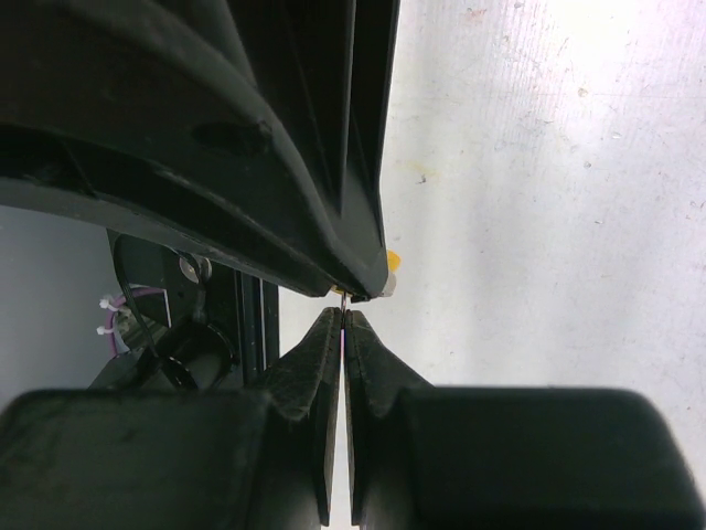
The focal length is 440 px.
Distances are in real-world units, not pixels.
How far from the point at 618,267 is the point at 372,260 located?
9.70 inches

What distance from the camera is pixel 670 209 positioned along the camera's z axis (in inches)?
10.39

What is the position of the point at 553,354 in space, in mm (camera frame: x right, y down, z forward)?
(150, 68, 321)

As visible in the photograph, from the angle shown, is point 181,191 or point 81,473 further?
point 181,191

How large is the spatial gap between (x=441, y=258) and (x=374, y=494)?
26.9 cm

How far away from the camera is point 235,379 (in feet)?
1.271

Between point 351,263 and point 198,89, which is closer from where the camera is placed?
point 198,89

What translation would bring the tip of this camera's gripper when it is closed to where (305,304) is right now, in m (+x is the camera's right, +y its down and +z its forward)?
(-0.035, 0.015, 0.210)

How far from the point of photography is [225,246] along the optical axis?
8.8cm

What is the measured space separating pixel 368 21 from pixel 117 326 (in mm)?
425

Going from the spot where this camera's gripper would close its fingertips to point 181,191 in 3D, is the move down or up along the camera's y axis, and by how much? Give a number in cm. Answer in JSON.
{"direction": "up", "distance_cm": 3.2}

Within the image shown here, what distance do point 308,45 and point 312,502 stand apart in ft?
0.249

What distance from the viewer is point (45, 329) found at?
1.497ft

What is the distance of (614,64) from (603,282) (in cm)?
13.6

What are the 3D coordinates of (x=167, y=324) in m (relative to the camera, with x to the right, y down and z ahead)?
(-0.174, 0.057, 0.409)

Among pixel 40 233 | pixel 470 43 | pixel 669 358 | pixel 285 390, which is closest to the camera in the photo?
pixel 285 390

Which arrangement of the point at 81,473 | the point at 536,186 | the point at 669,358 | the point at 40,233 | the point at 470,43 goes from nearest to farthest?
the point at 81,473, the point at 470,43, the point at 536,186, the point at 669,358, the point at 40,233

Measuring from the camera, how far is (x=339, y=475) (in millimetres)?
107

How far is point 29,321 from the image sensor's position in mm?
457

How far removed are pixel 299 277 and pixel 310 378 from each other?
33 millimetres

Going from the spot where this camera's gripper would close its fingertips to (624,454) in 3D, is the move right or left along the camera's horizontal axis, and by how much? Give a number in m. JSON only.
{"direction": "right", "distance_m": 0.022}

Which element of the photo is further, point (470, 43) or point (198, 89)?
point (470, 43)

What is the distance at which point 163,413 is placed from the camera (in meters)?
0.032

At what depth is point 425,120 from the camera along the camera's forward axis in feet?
0.918

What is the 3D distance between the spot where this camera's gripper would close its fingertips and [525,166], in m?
0.188

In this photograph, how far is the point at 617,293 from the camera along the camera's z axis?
29.2cm

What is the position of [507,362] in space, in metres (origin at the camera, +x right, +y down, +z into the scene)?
(0.121, 0.076, 0.332)
